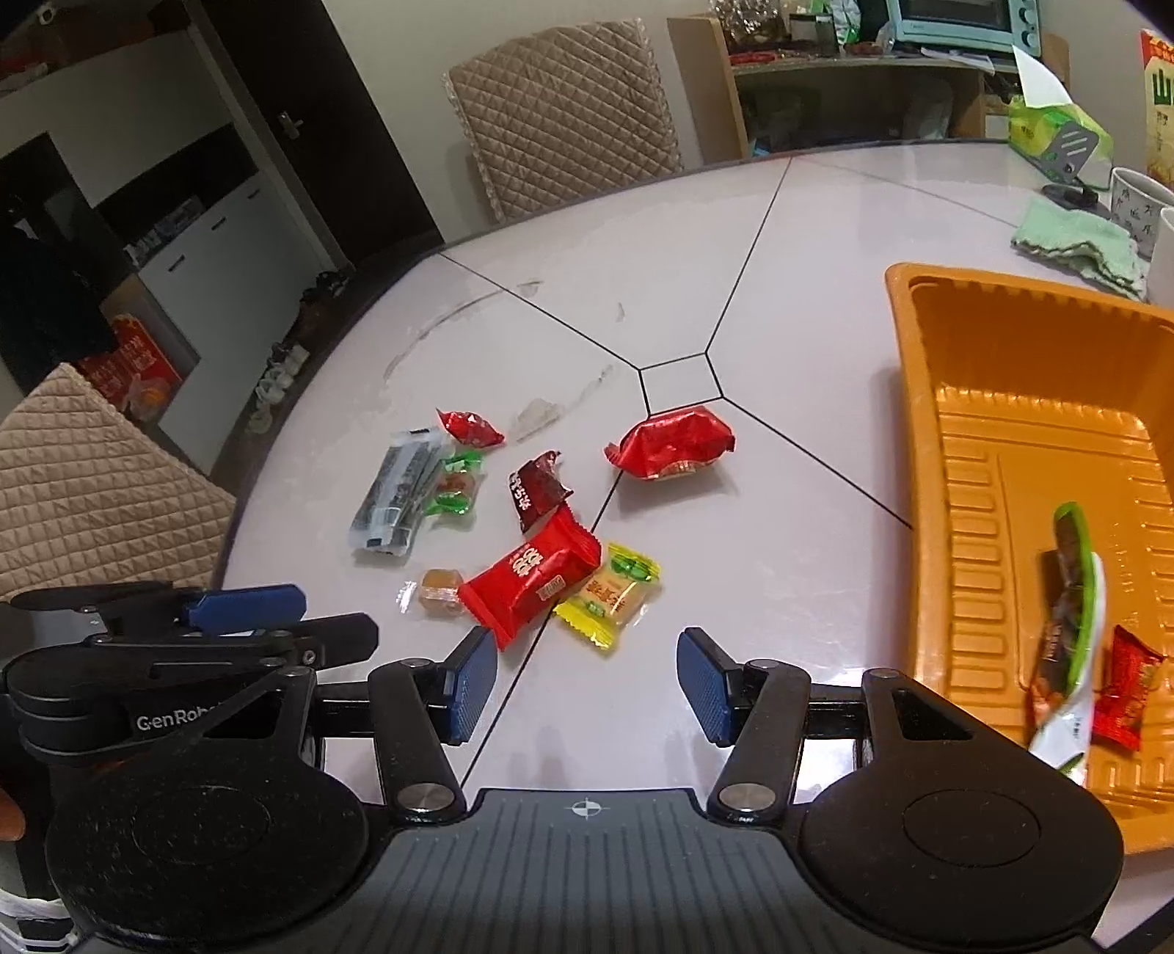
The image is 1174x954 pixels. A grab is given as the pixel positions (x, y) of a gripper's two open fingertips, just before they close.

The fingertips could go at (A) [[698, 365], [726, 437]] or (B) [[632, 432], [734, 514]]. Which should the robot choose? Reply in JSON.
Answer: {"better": "B", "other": "finger_hits_object"}

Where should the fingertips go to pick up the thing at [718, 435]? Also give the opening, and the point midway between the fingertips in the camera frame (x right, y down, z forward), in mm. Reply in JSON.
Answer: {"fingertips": [[603, 488], [740, 445]], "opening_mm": 75, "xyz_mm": [45, -21, 282]}

